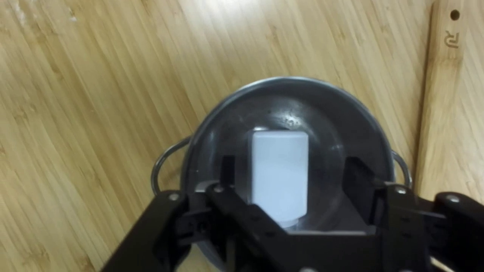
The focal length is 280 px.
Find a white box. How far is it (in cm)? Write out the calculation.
Position in the image: (279, 170)
Endpoints: (251, 179), (307, 179)
Apparent size = 307 - 251 = 56 px
Real size: about 3.3 cm
Distance from the camera = focal length * real size / apparent size = 280 * 3.3 / 56 = 16.5 cm
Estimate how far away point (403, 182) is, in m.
0.21
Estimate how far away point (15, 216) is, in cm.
19.6
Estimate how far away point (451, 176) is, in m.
0.22
